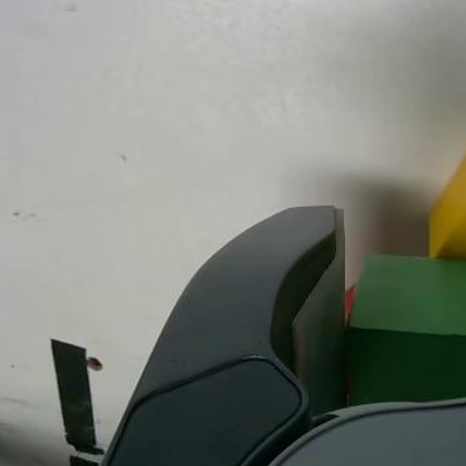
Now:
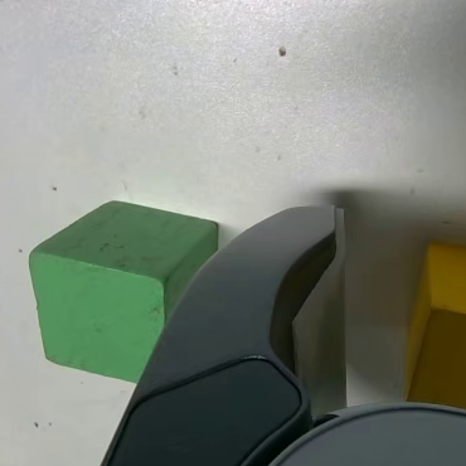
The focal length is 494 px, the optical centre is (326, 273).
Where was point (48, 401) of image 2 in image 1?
[40, 191]
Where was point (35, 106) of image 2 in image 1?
out of view
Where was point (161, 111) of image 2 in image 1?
out of view
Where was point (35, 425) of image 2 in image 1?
[15, 215]
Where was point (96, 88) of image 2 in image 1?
out of view
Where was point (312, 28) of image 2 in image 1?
out of view
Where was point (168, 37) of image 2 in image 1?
out of view
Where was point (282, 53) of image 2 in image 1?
out of view
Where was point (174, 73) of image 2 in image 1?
out of view
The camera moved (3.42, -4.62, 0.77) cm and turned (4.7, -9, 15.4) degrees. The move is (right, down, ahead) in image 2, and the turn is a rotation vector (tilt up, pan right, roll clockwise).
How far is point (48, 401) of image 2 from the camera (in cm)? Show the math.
In image 1: (40, 191)
Lens distortion: small
Corrected for the turn = (40, 191) rotated by (-4.7, 9, -15.4) degrees = (131, 299)
Disparity in y = 299 - 401 = -102 px
Pixels from centre = 299 - 273 = 26 px
Depth = (focal length * move down - pixels from centre * move ahead) / disparity = (494 * (-4.62) - 26 * 0.77) / (-102) = (-2282.28 - 20.02) / (-102) = -2302.3 / (-102) = 22.6 cm
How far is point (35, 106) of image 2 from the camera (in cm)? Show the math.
In image 1: out of view, so can't triangulate
Depth by eye ~ 15.3 cm
